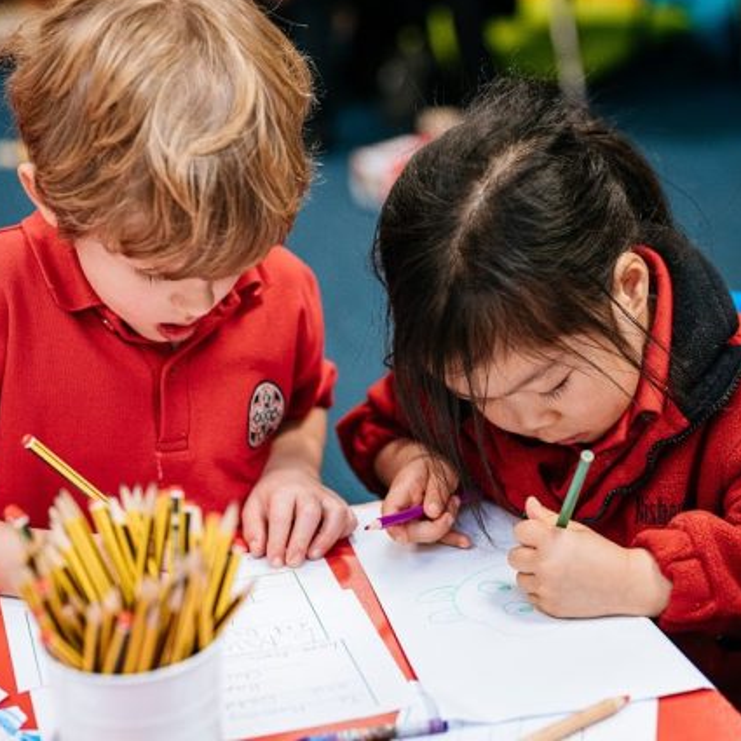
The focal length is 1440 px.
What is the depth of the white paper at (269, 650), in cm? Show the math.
Edge pixels: (17, 686), (378, 630)
Actual size ≈ 23.7 cm
Size in the image = √((378 − 17)² + (686 − 630)²) = 365 px
Depth = focal length × actual size ÷ size in the image = 1440 × 23.7 ÷ 365 = 93.5 cm
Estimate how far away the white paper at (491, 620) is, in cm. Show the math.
Edge pixels: (355, 508), (710, 687)
Actual size ≈ 26.2 cm
Size in the image = √((710 − 355)² + (687 − 508)²) = 398 px
Depth = focal length × actual size ÷ size in the image = 1440 × 26.2 ÷ 398 = 94.8 cm
